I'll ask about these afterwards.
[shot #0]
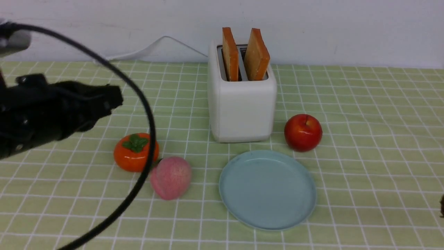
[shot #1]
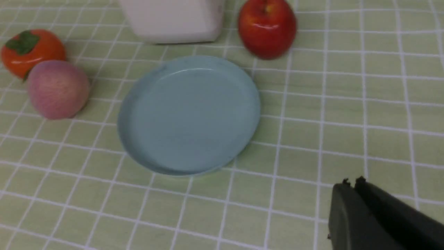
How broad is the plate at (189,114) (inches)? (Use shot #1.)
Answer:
The span of the plate at (189,114) from edge to edge is 7.4 in.
